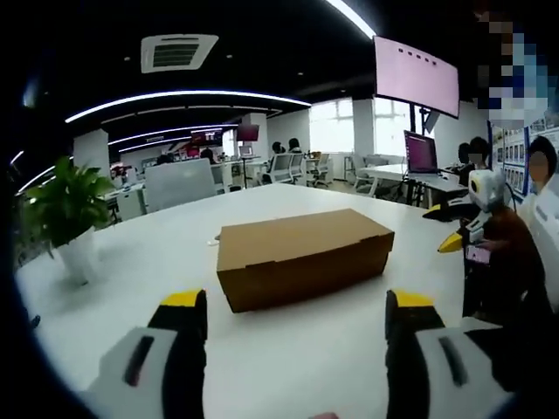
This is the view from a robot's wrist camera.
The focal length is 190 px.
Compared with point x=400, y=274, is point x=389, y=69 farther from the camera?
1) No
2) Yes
2
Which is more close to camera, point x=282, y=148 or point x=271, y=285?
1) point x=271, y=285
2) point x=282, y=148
1
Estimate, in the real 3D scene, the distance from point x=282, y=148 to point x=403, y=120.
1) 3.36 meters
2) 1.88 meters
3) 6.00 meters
1
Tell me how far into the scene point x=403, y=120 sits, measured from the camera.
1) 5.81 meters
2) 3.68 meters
2
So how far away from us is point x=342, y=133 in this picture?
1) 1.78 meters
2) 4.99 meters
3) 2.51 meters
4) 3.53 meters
2
